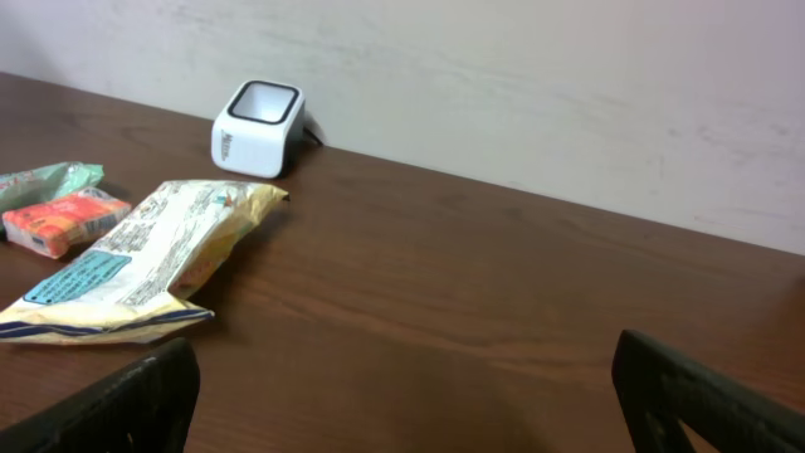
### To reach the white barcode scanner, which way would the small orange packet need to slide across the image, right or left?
right

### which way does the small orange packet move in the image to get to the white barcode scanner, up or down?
up

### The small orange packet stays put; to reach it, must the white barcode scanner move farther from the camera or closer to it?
closer

